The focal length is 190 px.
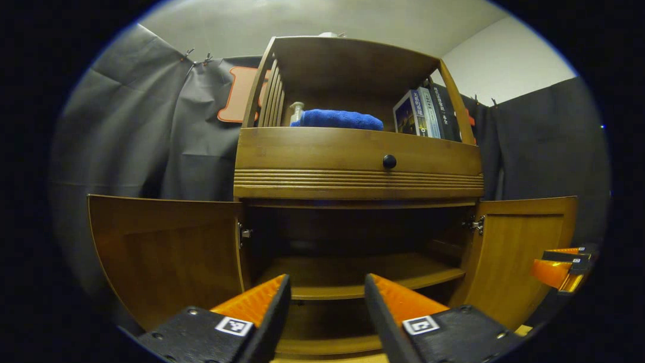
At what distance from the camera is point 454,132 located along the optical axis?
457 millimetres

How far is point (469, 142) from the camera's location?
37.8cm

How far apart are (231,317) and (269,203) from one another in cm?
26.2

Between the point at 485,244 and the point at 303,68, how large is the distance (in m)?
0.844

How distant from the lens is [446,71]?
1.459 ft

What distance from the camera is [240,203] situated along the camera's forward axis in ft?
1.030

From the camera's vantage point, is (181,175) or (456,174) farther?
(181,175)

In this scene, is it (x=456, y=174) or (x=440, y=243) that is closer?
(x=456, y=174)

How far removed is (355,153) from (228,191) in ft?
1.707

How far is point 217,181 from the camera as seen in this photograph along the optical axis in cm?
62.2

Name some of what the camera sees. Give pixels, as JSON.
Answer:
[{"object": "white room wall", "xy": [507, 60]}, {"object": "pale ceiling", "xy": [364, 13]}]

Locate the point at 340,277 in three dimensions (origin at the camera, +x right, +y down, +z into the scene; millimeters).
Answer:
(43, 269, 415)

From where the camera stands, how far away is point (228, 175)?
650mm

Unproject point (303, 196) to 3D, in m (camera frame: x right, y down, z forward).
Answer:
(-0.031, 0.028, 0.313)

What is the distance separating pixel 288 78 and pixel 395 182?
25.44 inches

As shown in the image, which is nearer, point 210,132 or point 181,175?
point 181,175

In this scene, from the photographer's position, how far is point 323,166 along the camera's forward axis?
0.324 metres

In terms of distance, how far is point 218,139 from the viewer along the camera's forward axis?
64.9 centimetres
